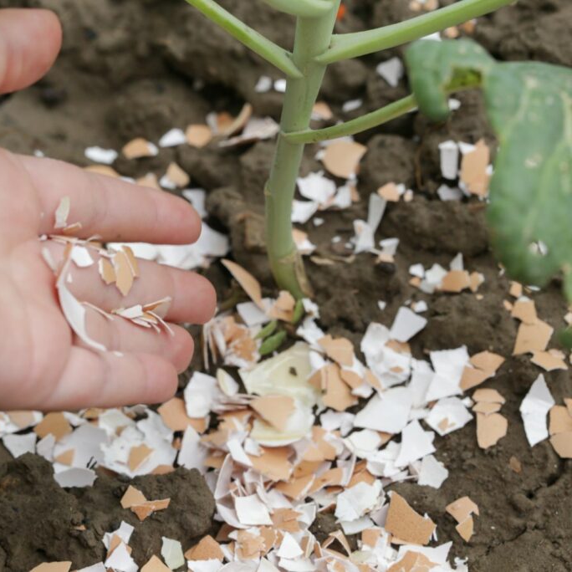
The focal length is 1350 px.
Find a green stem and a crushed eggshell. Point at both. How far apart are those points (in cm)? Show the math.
Green stem: at (371, 116), depth ≈ 39.6 cm
Crushed eggshell: at (475, 170), depth ≈ 50.7 cm
Gap in the image plane ≈ 5.8 cm
Depth gap = 50.7 − 39.6 = 11.1 cm
Straight-line distance = √(gap in the image plane² + depth gap²) = √(5.8² + 11.1²) = 12.5 cm
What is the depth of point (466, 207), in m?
0.498
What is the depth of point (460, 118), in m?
0.522
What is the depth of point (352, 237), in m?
0.519
